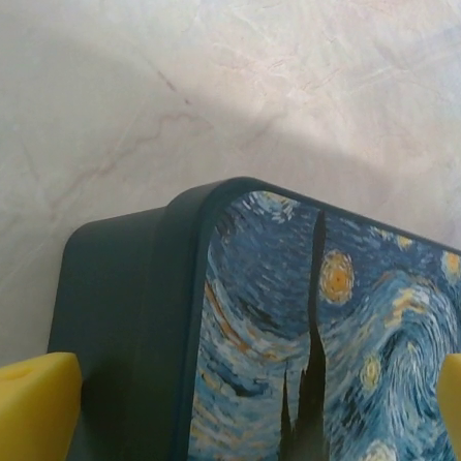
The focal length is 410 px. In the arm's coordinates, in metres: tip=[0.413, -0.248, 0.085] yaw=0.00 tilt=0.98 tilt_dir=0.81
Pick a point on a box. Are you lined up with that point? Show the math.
Box: at (274, 314)
Going straight down, the gripper lands at: (261, 376)
Offset right in the image ~ -0.005 m (measured in the arm's xy plane; from this camera angle, the point appears right of the landing spot)
Offset up in the image ~ 0.014 m
Image right, in the arm's axes = (cos(yaw), sin(yaw)) = (cos(0.00), sin(0.00)) = (1.000, 0.000)
Image up, in the arm's axes = (-sin(yaw), cos(yaw)) = (0.000, 1.000)
Move = offset right * image right + offset up * image up = -0.005 * (1.000, 0.000) + 0.014 * (0.000, 1.000) = (-0.005, 0.014) m
Target = tip + move = (0.413, -0.248) + (-0.005, 0.014) = (0.408, -0.234) m
Distance to move = sqrt((-0.005)**2 + 0.014**2) = 0.015 m
Lined up (within 0.02 m)? 0.015 < 0.02, so yes
